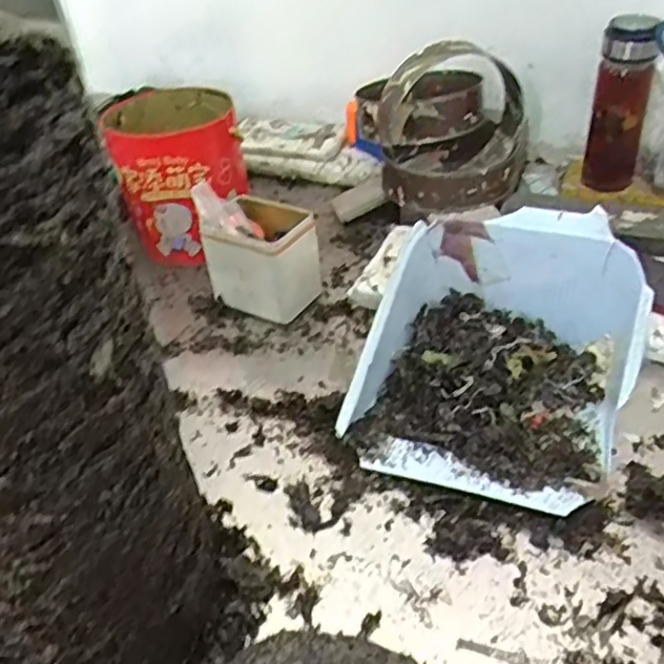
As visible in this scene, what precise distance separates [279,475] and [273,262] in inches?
9.36

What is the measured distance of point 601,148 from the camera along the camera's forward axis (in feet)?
2.771

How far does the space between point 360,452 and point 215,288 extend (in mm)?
304

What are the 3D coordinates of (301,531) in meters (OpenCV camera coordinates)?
(-0.026, 0.169, 0.571)

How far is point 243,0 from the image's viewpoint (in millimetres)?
1033

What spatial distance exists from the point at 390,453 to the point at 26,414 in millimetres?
380

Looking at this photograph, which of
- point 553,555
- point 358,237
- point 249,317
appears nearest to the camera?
point 553,555

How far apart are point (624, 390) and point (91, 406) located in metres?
0.443

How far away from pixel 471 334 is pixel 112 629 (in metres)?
0.425

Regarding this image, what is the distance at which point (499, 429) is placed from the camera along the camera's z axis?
60.9 centimetres

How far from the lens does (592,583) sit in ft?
1.671

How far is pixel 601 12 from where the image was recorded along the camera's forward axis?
75.6 cm

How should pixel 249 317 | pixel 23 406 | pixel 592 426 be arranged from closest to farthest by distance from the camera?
pixel 23 406
pixel 592 426
pixel 249 317

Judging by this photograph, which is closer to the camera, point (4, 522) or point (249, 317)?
point (4, 522)

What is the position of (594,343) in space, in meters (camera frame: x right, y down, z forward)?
(0.265, 0.011, 0.681)

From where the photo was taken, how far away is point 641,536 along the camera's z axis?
0.538 meters

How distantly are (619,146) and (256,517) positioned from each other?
629 millimetres

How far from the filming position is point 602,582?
0.508m

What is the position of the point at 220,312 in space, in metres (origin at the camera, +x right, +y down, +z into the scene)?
(-0.135, -0.023, 0.810)

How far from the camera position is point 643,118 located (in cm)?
79.7

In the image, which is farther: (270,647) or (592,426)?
(592,426)

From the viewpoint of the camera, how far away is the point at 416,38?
98.6cm

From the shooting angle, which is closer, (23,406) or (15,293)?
(15,293)
